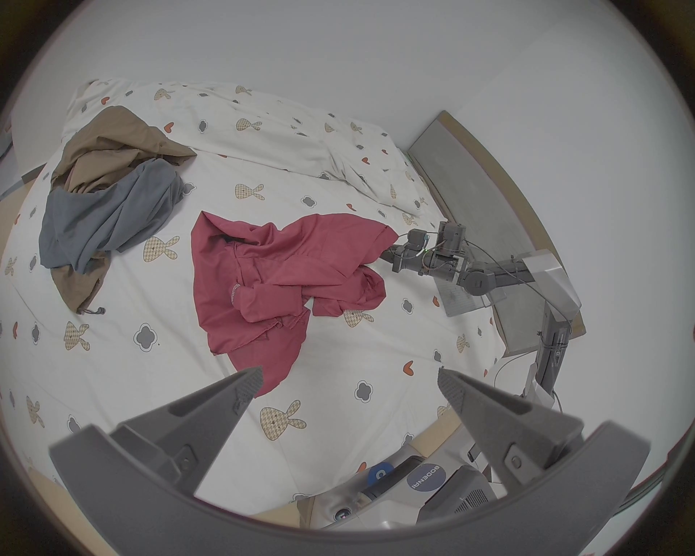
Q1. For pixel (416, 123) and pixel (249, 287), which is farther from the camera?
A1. Pixel (416, 123).

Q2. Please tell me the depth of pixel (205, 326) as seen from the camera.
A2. 26.4 cm.

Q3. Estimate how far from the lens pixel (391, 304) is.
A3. 51.1 cm.

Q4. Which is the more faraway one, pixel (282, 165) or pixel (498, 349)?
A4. Pixel (498, 349).

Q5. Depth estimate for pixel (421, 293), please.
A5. 59.2 cm.

